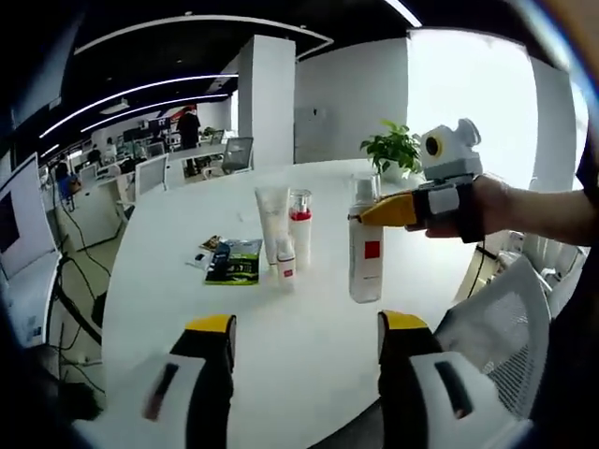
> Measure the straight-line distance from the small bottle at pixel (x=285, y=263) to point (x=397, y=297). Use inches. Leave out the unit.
9.0
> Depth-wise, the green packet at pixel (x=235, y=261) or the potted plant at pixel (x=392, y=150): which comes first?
green packet
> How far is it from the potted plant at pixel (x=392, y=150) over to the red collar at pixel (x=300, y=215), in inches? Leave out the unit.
32.4
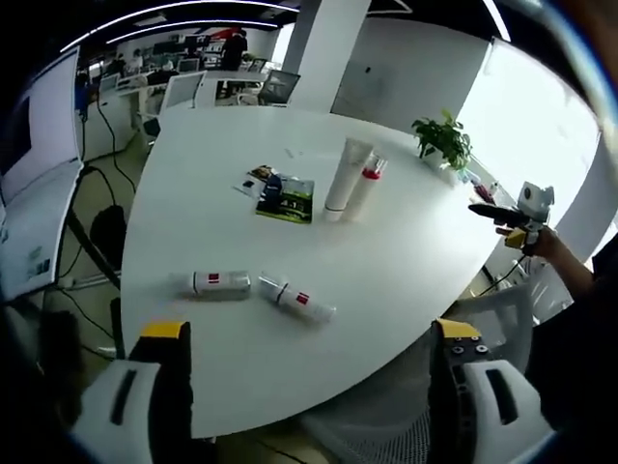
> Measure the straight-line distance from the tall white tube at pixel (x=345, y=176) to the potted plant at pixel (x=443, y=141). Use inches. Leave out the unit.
35.3
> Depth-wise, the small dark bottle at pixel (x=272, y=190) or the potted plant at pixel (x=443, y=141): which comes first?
small dark bottle
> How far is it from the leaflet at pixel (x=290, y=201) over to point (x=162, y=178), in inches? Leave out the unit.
13.2
